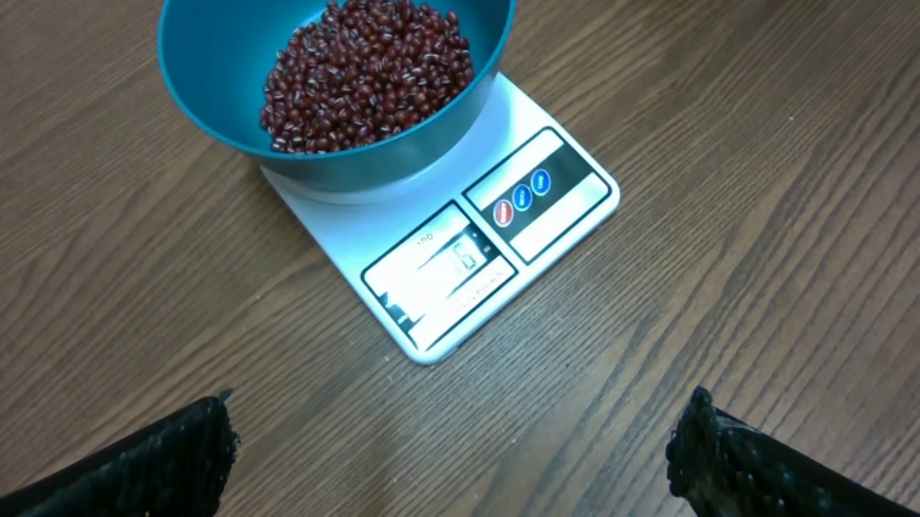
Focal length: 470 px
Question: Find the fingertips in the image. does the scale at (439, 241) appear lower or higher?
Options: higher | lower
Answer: higher

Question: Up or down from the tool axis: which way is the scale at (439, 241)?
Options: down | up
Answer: down

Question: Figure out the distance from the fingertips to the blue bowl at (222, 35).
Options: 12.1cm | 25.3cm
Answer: 25.3cm

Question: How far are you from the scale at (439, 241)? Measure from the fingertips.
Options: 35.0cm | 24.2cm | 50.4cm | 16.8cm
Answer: 16.8cm

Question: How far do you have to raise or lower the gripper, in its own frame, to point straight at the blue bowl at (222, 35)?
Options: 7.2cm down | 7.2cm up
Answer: 7.2cm up

